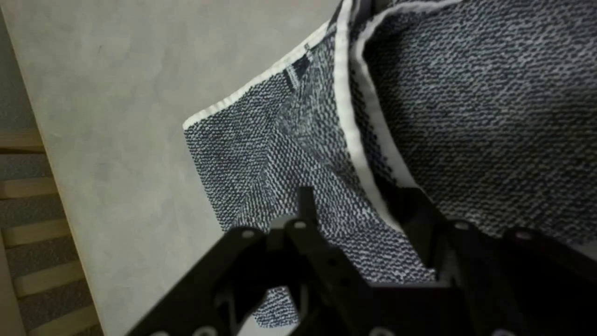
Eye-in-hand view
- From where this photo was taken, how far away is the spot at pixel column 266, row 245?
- 11.9 cm
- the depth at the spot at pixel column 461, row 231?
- 12.1 cm
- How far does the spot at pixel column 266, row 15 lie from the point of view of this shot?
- 29.0 cm
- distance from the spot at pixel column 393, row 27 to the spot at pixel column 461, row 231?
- 12.5 cm
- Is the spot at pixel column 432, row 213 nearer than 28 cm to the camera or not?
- yes
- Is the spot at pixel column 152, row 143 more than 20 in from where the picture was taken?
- no
